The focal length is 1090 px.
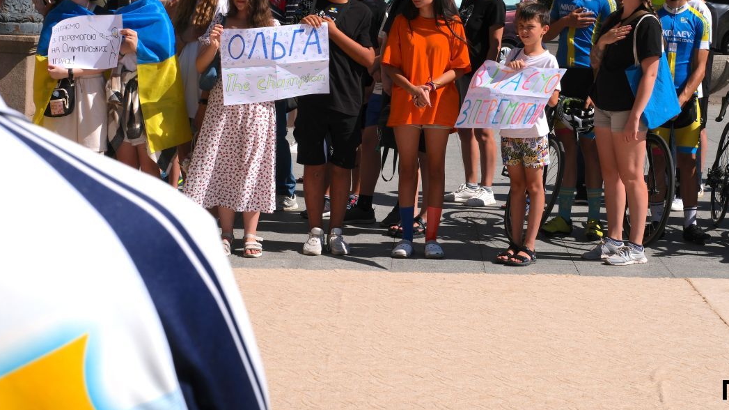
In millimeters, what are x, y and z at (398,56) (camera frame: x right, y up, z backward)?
(228, 992, -7225)

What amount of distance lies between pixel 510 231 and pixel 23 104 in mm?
4704

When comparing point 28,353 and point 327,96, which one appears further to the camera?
point 327,96

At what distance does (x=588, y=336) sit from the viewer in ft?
18.0

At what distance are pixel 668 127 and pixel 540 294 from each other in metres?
2.24

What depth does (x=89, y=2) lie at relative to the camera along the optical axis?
758cm

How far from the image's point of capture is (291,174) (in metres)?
9.38

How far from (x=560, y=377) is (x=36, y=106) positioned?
13.9ft

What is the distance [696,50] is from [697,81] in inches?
13.4

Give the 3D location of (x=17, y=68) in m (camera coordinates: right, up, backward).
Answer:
(-3.01, 1.18, -9.53)

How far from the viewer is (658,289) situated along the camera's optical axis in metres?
6.51

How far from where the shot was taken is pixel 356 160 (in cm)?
930

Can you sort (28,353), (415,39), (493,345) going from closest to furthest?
(28,353) → (493,345) → (415,39)

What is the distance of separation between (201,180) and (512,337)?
2.70 metres

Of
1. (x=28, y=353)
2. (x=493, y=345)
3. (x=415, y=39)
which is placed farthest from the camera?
(x=415, y=39)

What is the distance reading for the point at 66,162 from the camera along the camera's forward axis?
42.0 inches

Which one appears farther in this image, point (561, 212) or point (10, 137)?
point (561, 212)

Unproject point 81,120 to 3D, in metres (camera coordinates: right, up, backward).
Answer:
(-1.90, 0.57, -7.39)

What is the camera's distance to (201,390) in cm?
111

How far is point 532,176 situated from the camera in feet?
23.5

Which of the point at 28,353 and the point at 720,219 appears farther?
the point at 720,219

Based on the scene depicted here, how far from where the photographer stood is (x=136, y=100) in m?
7.36

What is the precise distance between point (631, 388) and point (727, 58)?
14371 millimetres
